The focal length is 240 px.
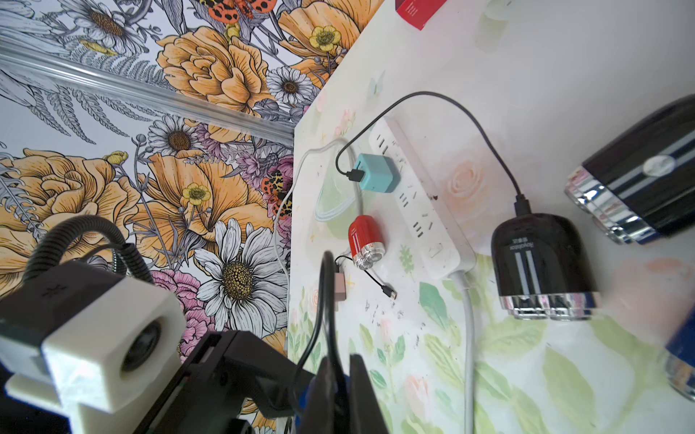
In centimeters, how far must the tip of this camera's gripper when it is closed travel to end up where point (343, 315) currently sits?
34.9

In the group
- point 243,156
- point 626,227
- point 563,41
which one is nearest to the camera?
point 626,227

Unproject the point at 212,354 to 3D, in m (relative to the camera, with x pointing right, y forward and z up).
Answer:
(-0.081, 0.153, -0.075)

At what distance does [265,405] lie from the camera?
16.3cm

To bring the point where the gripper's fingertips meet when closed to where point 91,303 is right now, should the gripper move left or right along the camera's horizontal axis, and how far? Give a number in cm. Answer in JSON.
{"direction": "left", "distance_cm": 9.0}

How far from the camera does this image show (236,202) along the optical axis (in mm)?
722

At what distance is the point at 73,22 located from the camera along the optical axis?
1.562ft

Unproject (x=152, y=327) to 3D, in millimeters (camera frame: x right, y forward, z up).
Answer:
(-76, 98, -38)

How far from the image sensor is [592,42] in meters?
0.174

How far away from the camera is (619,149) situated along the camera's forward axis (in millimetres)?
138

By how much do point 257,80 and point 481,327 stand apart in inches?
26.43

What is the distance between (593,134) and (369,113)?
29.4cm

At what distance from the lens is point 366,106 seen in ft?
1.364

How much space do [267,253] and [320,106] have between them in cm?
41.7

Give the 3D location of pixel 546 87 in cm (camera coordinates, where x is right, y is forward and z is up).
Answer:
(16.5, 19.5, 10.5)

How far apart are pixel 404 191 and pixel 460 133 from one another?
0.266 feet

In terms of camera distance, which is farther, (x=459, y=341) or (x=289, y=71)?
(x=289, y=71)

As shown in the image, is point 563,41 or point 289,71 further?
point 289,71

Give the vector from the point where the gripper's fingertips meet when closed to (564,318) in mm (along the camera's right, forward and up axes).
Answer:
(143, 61, -4)

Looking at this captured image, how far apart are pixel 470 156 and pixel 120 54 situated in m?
0.751

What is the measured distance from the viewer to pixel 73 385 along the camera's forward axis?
0.080 m

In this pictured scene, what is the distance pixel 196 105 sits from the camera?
26.84 inches

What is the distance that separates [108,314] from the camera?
86 millimetres

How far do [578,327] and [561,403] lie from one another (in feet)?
0.175

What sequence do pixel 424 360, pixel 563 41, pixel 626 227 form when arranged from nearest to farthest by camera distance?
pixel 626 227 → pixel 563 41 → pixel 424 360

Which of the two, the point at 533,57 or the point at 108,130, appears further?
the point at 108,130

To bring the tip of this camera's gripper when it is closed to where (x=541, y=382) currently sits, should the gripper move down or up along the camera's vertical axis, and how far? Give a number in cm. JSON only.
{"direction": "down", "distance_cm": 6.0}
